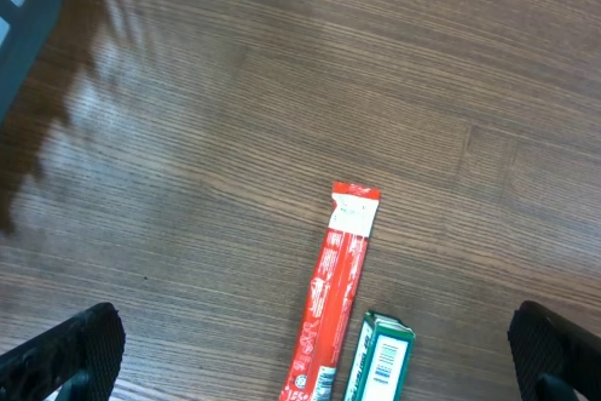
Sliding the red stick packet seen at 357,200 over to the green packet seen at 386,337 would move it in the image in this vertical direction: down.
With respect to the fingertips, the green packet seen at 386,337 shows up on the right side of the frame.
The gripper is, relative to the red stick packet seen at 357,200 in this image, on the left.
